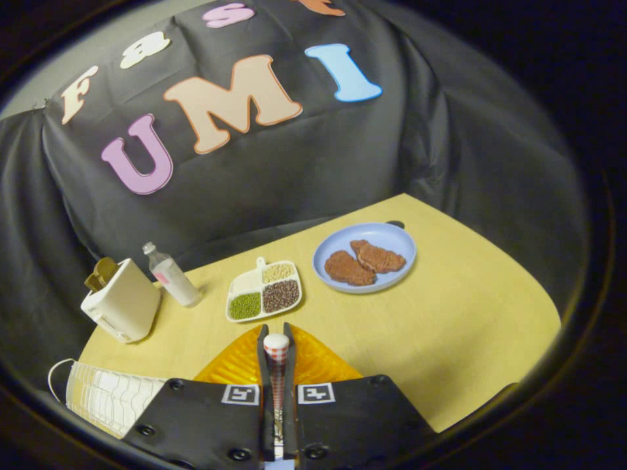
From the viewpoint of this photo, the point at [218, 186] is 665 millimetres away.
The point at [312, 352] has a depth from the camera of 100 millimetres.
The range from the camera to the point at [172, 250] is 734 millimetres.
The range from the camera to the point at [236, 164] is 643 millimetres.
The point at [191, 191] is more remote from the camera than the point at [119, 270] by 280 millimetres.
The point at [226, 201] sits 695 millimetres from the camera.
